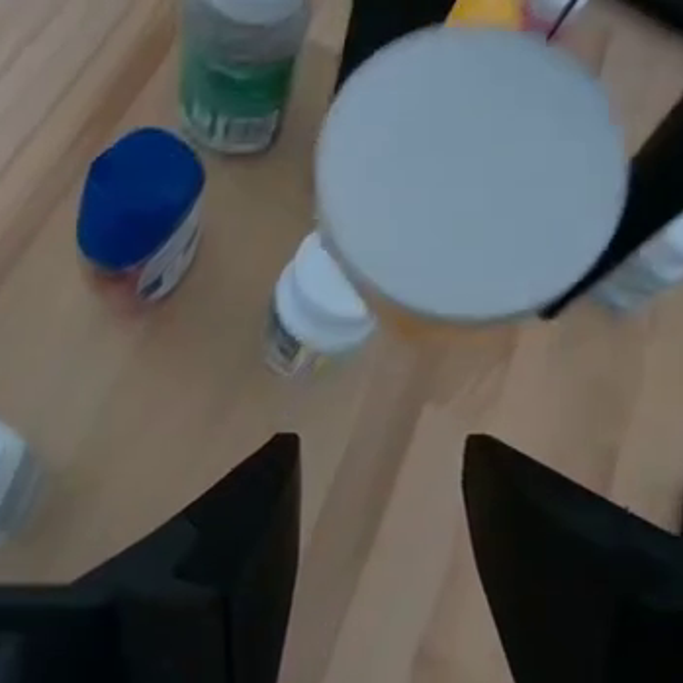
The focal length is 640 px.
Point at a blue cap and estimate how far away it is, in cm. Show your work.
Pixel: (145, 175)
Opposite edges: (80, 250), (185, 144)
Apparent size = √((185 - 80)² + (250 - 144)²) = 149 px
Real size ≈ 6.3 cm
Depth = focal length · real size / apparent size = 640 · 6.3 / 149 = 27.1 cm
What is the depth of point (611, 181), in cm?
9.2
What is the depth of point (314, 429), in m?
0.340
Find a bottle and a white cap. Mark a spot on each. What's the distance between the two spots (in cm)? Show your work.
Bottle: at (241, 32), depth ≈ 28.8 cm
White cap: at (472, 165), depth ≈ 9.3 cm
Offset across the image ≈ 13.5 cm
Depth offset = 28.8 - 9.3 = 19.5 cm
Distance = √(offset across the image² + depth offset²) = √(13.5² + 19.5²) = 23.7 cm
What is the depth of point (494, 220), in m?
0.092
